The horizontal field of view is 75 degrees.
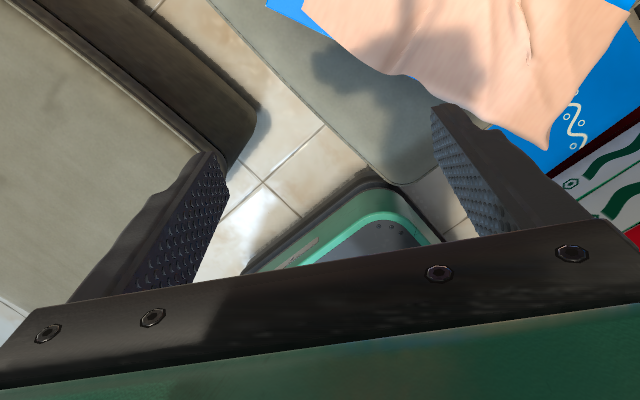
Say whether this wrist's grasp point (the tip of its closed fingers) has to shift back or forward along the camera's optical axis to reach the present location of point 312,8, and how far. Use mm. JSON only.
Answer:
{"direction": "forward", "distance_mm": 176}

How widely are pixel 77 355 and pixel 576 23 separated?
42.9 centimetres

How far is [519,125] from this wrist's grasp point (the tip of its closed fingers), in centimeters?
28.9

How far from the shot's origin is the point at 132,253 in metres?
0.12

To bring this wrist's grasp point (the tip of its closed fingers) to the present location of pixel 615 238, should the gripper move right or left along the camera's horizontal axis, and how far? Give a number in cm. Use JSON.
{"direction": "right", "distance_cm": 4.5}

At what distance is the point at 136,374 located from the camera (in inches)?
2.46

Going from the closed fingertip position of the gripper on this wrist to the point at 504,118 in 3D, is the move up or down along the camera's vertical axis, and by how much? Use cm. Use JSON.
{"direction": "up", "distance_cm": 5.7}

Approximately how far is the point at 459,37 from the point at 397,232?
0.42m

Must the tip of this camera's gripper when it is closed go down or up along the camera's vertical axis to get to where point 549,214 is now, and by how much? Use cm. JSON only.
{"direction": "down", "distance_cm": 2.4}

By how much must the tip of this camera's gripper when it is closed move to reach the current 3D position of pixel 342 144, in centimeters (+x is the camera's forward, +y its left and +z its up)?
(74.9, -4.9, 10.4)

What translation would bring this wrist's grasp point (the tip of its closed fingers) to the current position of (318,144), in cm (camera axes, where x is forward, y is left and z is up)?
(75.0, 0.5, 10.5)

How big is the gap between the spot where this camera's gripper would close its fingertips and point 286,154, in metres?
0.77

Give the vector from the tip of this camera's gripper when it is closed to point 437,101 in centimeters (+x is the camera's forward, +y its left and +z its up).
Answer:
(31.8, -14.0, 9.9)

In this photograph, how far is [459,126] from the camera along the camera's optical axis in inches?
5.78

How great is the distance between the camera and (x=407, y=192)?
3.209 ft

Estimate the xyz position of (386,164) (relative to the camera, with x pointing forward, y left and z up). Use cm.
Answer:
(54.6, -8.8, 4.7)

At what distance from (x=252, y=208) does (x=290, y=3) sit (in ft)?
2.26

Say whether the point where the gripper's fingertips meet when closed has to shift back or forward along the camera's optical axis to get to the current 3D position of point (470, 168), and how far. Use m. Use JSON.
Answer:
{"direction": "back", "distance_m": 0.061}

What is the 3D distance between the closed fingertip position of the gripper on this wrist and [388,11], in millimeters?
233

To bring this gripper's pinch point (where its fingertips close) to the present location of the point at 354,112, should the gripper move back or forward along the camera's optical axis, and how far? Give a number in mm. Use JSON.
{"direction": "forward", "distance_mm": 328}
